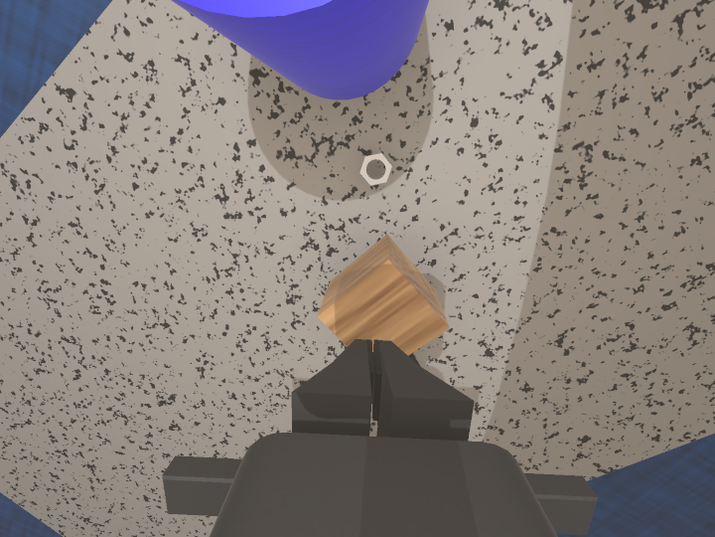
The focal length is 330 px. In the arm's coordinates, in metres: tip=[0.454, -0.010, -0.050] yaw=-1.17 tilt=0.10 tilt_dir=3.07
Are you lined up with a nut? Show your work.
Nut: pixel (383, 176)
Where the gripper would land: (373, 333)
Error right in the picture ≈ 0.000 m
Error up in the picture ≈ 0.062 m
Picture right, in the arm's axes = (cos(yaw), sin(yaw)) = (cos(-1.17), sin(-1.17)) = (0.390, -0.921)
Picture up, in the arm's axes = (-sin(yaw), cos(yaw)) = (0.921, 0.390)
Move = error right * picture right + error up * picture up = 0.000 * (0.390, -0.921) + 0.062 * (0.921, 0.390) = (0.057, 0.024) m
Target = tip + move = (0.454, -0.010) + (0.057, 0.024) = (0.511, 0.014) m
Distance to move = sqrt(0.057^2 + 0.024^2) = 0.062 m
Lined up (within 0.02 m)? 0.062 >= 0.02, so no
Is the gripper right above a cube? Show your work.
Cube: pixel (383, 300)
Where the gripper would land: (373, 333)
Error right in the picture ≈ 0.003 m
Error up in the picture ≈ 0.016 m
Picture right, in the arm's axes = (cos(yaw), sin(yaw)) = (cos(-1.17), sin(-1.17)) = (0.390, -0.921)
Picture up, in the arm's axes = (-sin(yaw), cos(yaw)) = (0.921, 0.390)
Move = error right * picture right + error up * picture up = 0.003 * (0.390, -0.921) + 0.016 * (0.921, 0.390) = (0.016, 0.003) m
Target = tip + move = (0.454, -0.010) + (0.016, 0.003) = (0.470, -0.007) m
Distance to move = sqrt(0.016^2 + 0.003^2) = 0.016 m
Lined up (within 0.02 m)? 0.016 < 0.02, so yes
